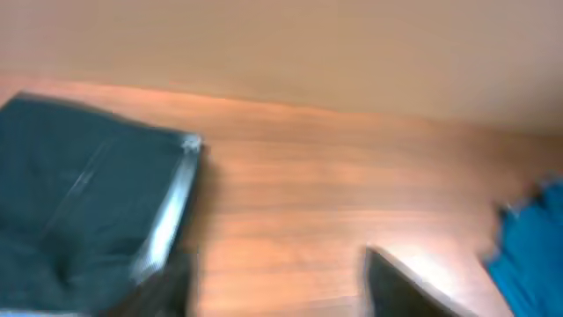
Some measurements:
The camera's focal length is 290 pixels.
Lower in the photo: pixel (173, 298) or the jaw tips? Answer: Pixel (173, 298).
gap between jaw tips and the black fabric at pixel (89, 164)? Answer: 331 millimeters.
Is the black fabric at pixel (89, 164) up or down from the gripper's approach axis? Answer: Down.
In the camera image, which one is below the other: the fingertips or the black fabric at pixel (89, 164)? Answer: The fingertips.
